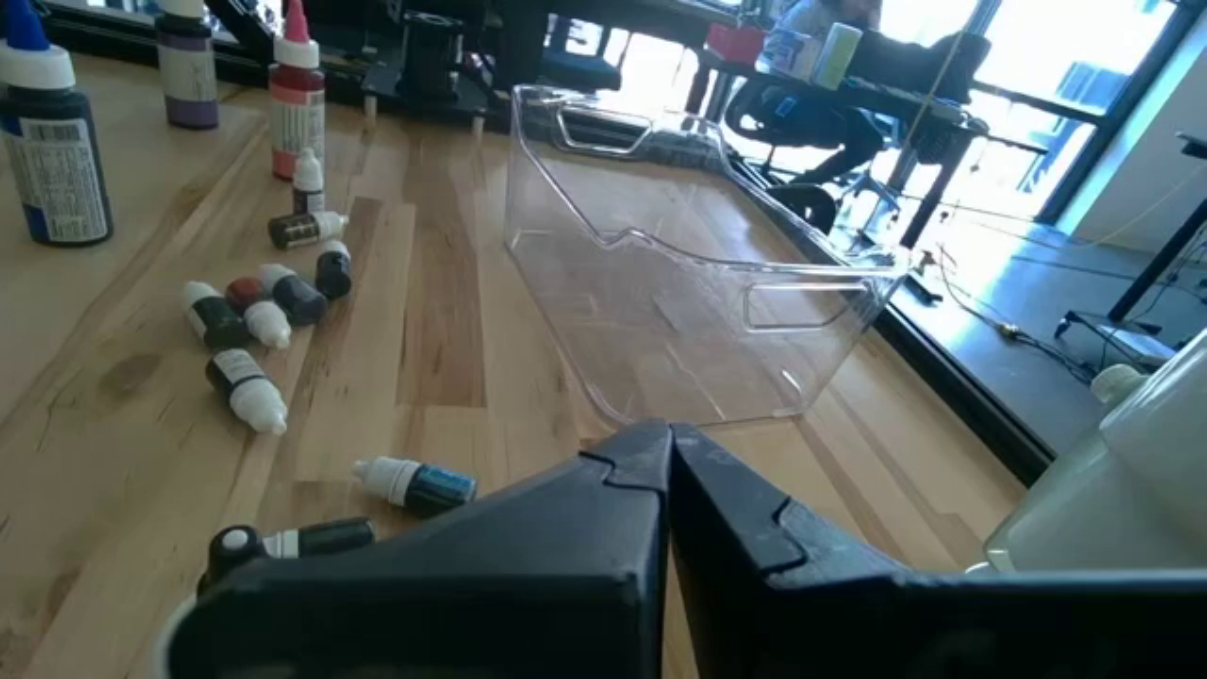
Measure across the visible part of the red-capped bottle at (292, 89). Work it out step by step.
Real span ≈ 3.5 cm
Endpoints: (270, 89), (323, 89)
Apparent span = 323 − 270 = 53 px
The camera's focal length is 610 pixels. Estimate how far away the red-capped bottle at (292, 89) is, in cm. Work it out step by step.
Distance from the camera = focal length × real span ÷ apparent span = 610 × 3.5 ÷ 53 = 40.3 cm
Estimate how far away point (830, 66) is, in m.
2.23
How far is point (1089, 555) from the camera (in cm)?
20.6
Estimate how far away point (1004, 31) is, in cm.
357.4
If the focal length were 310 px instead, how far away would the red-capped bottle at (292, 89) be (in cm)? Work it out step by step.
Distance from the camera = focal length × real span ÷ apparent span = 310 × 3.5 ÷ 53 = 20.5 cm
